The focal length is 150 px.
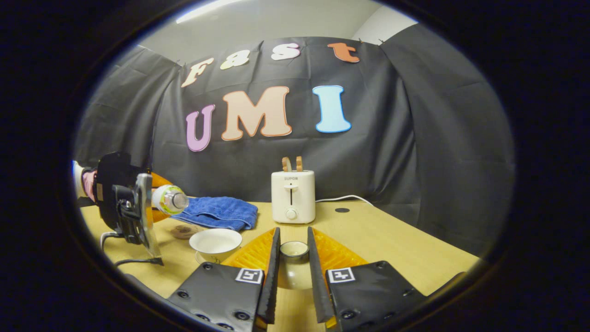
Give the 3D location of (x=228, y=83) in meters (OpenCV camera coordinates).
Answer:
(-0.451, -0.661, 0.765)

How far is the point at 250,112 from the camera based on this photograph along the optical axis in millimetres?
757

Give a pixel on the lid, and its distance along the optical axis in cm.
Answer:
(294, 265), 10.7 cm

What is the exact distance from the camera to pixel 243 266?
7.3 cm

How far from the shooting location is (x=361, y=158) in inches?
28.91

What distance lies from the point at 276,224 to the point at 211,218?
0.688 feet

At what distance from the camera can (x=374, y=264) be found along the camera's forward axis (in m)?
0.061

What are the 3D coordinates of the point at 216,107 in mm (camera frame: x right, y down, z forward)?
(-505, -451, 779)

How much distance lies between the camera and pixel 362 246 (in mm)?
268

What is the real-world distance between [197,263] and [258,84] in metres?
0.989

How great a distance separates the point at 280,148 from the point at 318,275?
2.489 ft

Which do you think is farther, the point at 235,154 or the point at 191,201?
the point at 235,154

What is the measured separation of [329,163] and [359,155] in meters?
0.172

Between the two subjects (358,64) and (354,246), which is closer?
(354,246)

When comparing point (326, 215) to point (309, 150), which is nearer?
point (326, 215)

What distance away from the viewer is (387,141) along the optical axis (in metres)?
0.717

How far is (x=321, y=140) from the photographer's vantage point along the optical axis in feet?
2.530

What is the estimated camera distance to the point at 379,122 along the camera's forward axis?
0.709 m
